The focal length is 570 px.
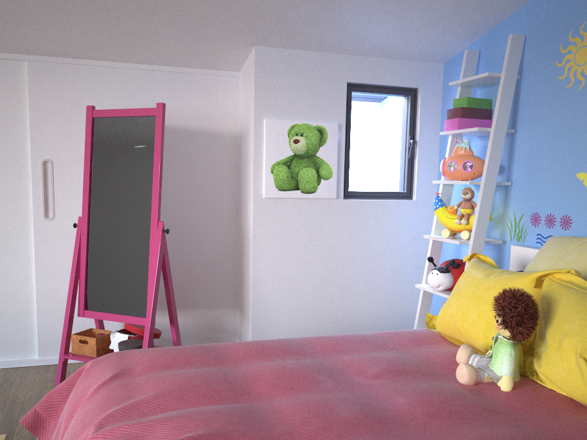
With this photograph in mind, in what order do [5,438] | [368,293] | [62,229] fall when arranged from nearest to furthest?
[5,438] → [62,229] → [368,293]

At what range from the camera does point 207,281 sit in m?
3.60

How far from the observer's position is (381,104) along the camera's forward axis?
357cm

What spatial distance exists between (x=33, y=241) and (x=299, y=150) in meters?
1.61

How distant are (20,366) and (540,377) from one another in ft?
9.22

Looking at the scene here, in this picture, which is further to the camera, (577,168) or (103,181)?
(103,181)

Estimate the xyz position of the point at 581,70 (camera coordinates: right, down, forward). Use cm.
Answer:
(128, -67, 260)

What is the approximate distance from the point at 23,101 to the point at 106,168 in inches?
26.0

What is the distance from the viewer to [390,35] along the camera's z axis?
3.19 meters

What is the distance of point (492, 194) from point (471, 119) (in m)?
0.45

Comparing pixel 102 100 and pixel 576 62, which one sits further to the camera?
pixel 102 100

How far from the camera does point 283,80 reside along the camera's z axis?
330 centimetres

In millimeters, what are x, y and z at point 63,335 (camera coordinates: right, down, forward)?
(-1224, 613, 3015)

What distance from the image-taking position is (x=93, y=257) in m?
3.07

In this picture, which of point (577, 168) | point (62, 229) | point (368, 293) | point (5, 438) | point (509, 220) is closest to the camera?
point (5, 438)

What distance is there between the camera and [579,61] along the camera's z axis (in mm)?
2611

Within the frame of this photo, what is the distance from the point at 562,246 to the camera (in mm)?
2332

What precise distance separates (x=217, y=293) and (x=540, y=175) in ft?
6.54

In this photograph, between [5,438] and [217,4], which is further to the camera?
[217,4]

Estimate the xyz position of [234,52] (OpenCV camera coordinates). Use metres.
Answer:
(-0.33, -0.94, 3.29)

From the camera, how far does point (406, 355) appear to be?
2141 mm

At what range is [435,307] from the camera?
367 centimetres

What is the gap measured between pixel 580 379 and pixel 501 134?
1588 millimetres
